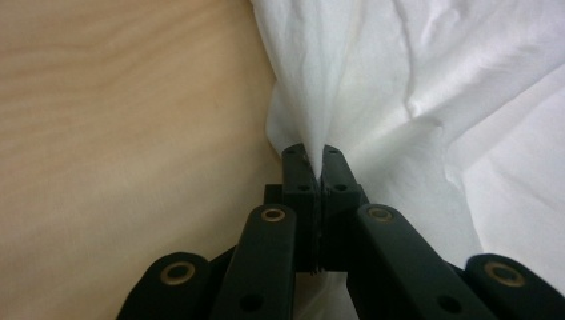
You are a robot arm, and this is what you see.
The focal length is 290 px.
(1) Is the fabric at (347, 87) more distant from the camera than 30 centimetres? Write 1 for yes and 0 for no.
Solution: 0
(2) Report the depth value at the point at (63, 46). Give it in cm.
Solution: 13.2
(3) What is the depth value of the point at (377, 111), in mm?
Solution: 129
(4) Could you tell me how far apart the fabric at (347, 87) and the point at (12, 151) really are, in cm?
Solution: 14.0
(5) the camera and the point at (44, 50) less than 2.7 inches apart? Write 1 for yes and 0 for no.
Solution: 0
